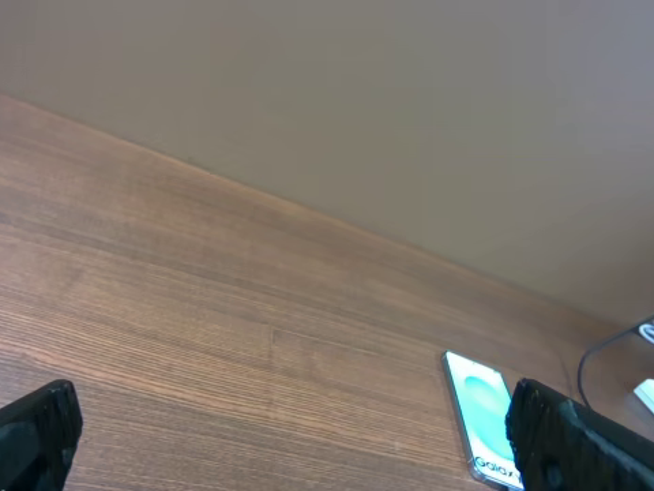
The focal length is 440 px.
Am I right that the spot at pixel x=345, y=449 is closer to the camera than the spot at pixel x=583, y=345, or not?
yes
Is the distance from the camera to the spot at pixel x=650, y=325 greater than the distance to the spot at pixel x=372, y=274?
yes
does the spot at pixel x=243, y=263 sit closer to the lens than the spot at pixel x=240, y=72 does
yes
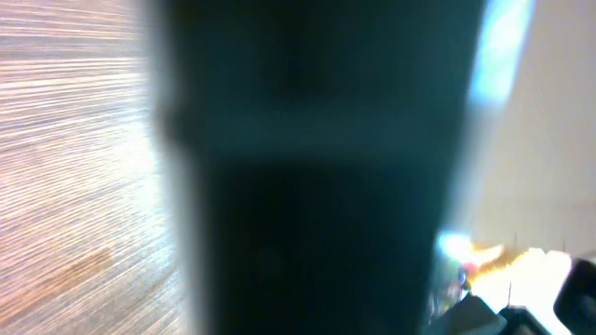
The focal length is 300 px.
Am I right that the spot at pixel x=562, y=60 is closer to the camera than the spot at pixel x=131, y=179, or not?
no
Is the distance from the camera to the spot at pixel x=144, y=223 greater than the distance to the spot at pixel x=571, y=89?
no
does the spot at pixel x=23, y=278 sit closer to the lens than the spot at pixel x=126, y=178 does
yes
